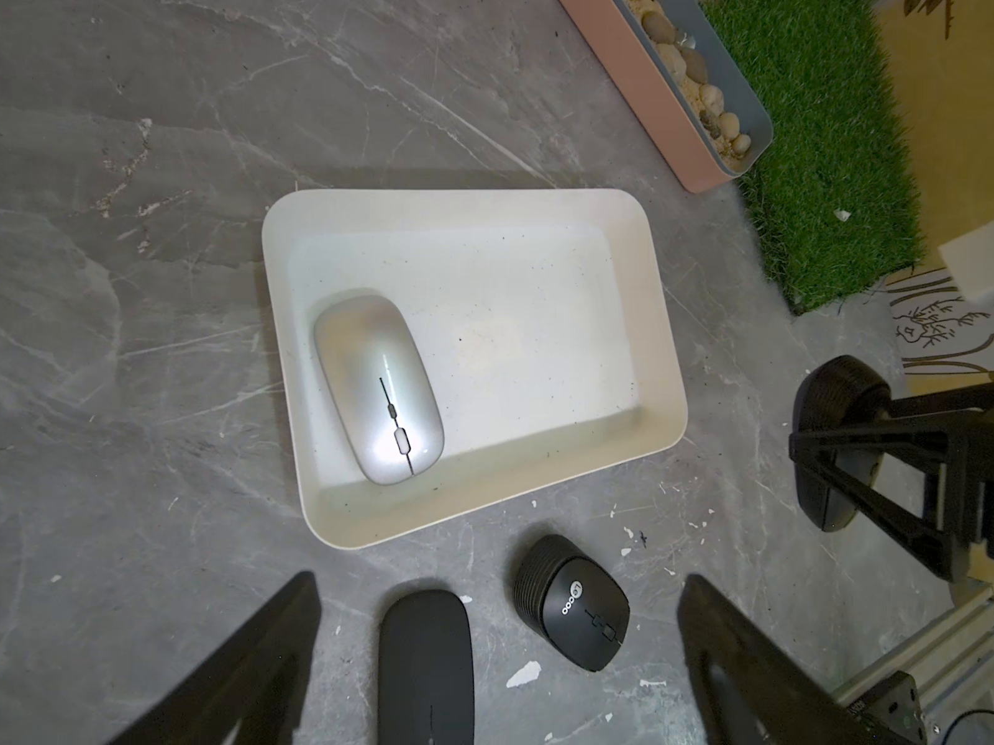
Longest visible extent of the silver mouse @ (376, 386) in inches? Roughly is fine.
approximately 4 inches

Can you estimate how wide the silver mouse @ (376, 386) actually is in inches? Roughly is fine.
approximately 2 inches

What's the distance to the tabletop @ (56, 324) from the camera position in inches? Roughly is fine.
approximately 9 inches

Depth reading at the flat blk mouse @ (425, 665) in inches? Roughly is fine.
approximately 10 inches

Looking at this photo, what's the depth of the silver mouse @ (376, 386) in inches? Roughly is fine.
approximately 10 inches

